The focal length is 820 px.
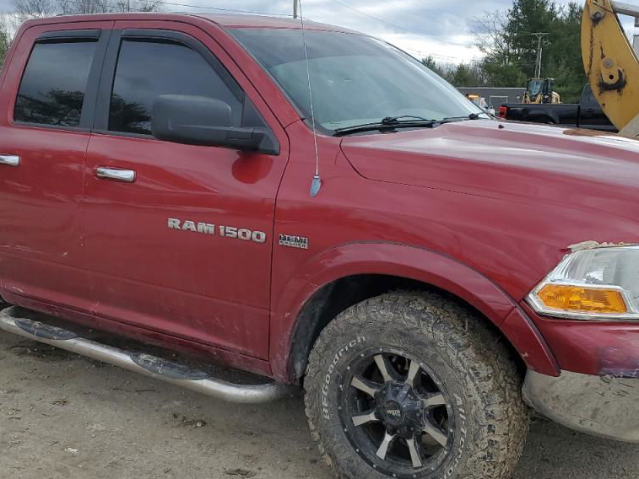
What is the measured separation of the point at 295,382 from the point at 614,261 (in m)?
1.42

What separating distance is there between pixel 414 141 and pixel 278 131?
551 mm

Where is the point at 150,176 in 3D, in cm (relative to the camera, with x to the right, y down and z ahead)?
(-76, -28, 364)

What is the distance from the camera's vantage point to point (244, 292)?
11.2 ft

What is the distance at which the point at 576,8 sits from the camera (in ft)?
212

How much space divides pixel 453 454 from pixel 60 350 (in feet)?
9.85

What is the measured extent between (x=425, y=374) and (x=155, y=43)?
202cm

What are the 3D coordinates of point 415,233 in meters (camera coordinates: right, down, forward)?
(0.34, -0.02, 2.96)

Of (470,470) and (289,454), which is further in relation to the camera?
(289,454)

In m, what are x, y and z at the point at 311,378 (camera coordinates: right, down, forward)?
(-0.03, 0.56, 3.30)

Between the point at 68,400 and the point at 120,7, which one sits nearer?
the point at 68,400

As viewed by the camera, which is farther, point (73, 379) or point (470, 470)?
point (73, 379)

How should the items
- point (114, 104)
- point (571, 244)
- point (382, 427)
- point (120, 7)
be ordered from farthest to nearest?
point (120, 7) → point (114, 104) → point (382, 427) → point (571, 244)

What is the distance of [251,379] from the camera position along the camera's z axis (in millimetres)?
4350

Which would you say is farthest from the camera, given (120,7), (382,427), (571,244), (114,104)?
(120,7)

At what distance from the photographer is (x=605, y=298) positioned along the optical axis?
107 inches

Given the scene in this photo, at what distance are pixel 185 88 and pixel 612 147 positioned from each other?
184cm

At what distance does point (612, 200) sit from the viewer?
2.79 metres

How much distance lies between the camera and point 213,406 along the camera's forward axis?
4288mm

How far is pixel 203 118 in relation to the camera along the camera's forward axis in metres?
3.27

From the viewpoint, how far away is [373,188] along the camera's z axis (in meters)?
3.08

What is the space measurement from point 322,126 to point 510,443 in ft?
4.72

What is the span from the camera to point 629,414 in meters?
2.78
